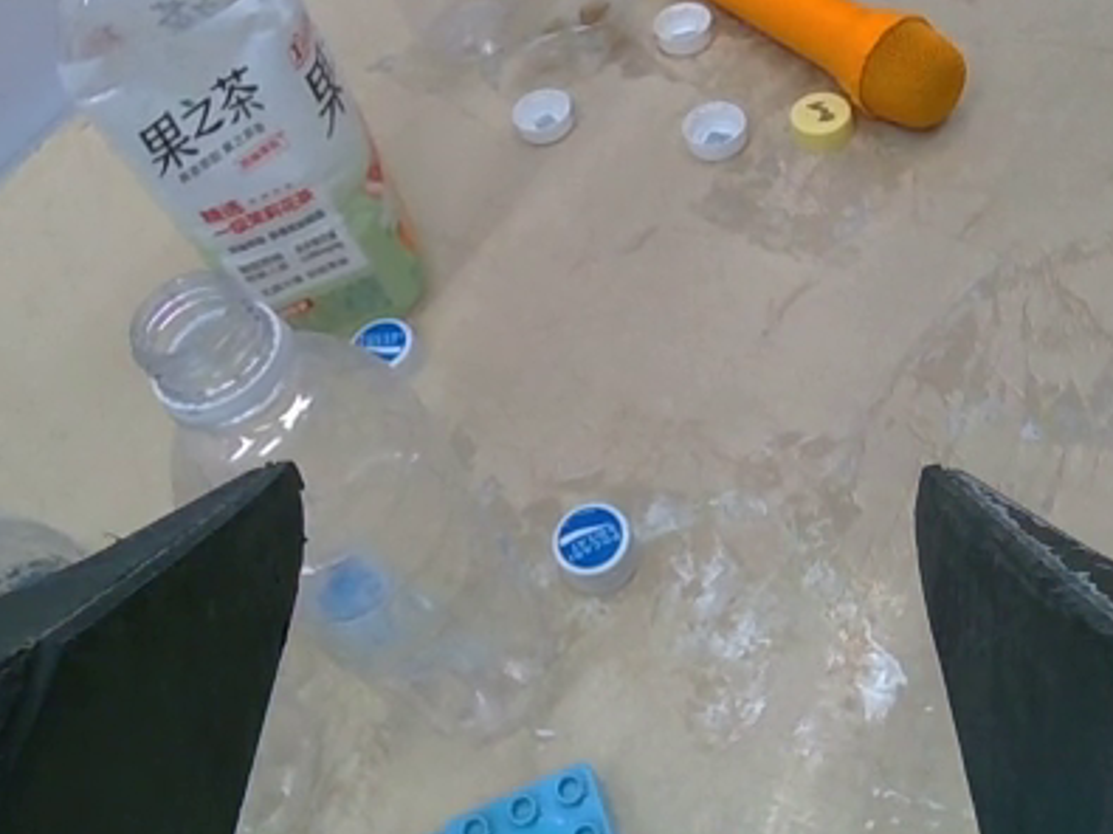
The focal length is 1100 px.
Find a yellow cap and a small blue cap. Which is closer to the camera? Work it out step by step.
Yellow cap: pixel (821, 116), depth ≈ 52.0 cm
Small blue cap: pixel (595, 542), depth ≈ 39.9 cm
Depths: 39.9 < 52.0
Answer: small blue cap
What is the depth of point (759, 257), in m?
0.487
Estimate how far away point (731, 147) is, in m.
0.527
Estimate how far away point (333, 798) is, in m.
0.374
